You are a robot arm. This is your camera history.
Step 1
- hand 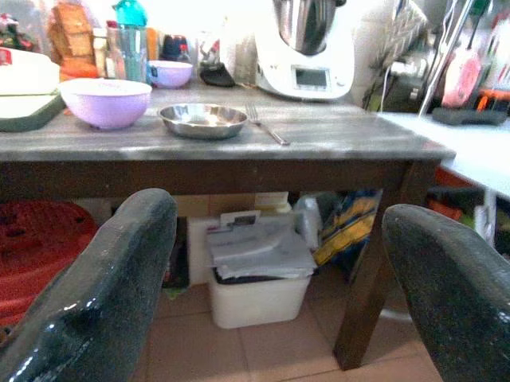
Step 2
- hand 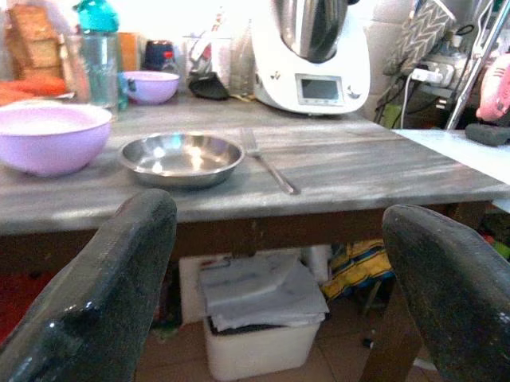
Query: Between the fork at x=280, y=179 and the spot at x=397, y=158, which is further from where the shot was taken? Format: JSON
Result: {"answer": "spot at x=397, y=158"}
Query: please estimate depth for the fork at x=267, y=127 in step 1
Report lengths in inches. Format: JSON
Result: {"answer_in": 24.5}
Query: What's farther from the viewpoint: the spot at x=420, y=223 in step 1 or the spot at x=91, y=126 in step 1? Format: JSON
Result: {"answer": "spot at x=91, y=126 in step 1"}
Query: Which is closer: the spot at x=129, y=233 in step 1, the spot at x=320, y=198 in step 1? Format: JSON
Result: {"answer": "spot at x=129, y=233 in step 1"}
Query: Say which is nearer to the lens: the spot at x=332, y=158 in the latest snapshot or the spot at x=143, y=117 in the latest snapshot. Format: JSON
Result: {"answer": "spot at x=332, y=158 in the latest snapshot"}
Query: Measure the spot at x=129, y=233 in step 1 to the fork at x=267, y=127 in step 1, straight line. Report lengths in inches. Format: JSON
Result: {"answer_in": 22.4}
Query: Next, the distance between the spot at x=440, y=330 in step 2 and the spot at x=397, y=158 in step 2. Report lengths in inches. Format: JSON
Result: {"answer_in": 20.3}
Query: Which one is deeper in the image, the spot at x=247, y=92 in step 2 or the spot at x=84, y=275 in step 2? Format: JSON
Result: {"answer": "spot at x=247, y=92 in step 2"}
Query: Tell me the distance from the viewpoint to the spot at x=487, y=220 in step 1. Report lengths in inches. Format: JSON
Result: {"answer_in": 31.9}
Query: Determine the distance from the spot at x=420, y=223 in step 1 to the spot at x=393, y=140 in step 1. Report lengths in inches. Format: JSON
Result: {"answer_in": 23.3}
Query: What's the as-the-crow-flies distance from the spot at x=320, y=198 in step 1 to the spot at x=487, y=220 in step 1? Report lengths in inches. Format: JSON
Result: {"answer_in": 22.3}
